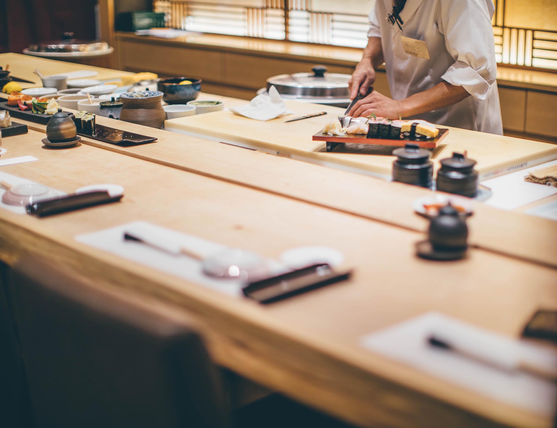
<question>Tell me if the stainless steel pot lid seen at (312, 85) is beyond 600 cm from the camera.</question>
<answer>Nope</answer>
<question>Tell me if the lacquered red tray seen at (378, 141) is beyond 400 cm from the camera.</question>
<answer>Nope</answer>
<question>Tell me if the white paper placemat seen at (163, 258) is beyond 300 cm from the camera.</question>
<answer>Nope</answer>
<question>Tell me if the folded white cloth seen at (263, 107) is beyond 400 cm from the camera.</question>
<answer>Nope</answer>
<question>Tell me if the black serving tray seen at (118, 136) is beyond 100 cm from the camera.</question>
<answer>Yep</answer>
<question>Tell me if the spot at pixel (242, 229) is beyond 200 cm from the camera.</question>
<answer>Nope</answer>
